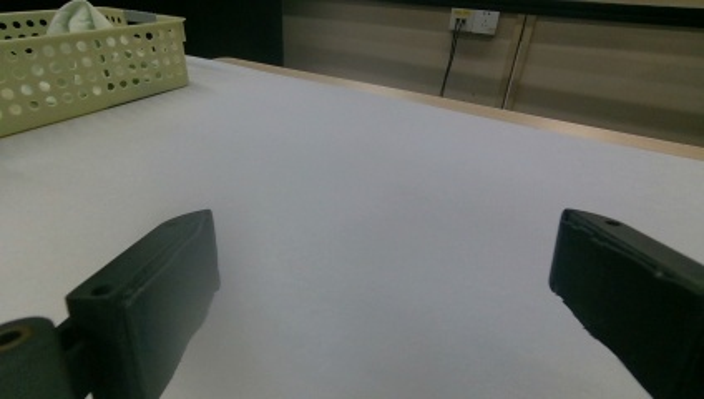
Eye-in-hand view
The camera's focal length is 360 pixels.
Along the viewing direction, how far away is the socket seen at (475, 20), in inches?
51.9 in
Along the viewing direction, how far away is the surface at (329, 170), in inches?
11.9 in
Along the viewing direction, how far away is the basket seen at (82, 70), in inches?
14.9 in
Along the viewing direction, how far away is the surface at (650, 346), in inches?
2.6 in
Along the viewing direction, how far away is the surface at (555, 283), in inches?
3.5 in
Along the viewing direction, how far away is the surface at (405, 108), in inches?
16.8 in
